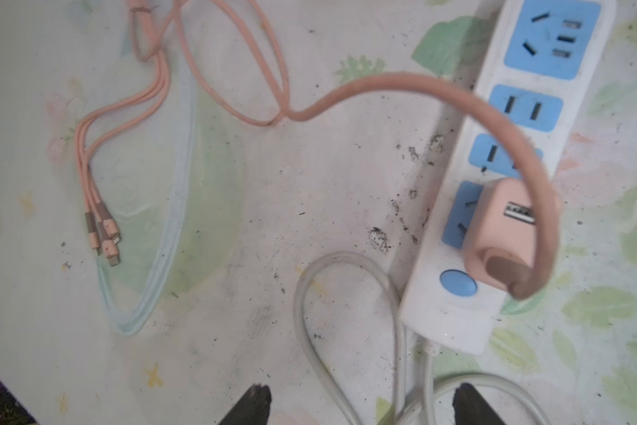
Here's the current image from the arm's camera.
Suppose a depth sensor read the pink plug @ (495, 234) as exactly as far away as the white power strip @ (449, 309), and the reading for the white power strip @ (449, 309) was accurate. Was the reading for the pink plug @ (495, 234) too low or too high?
A. too high
B. too low
Answer:
A
Should the photographer's focus distance for the white power strip @ (449, 309) be set nearer or farther compared with that for the pink plug @ (495, 234)?
A. nearer
B. farther
Answer:
B
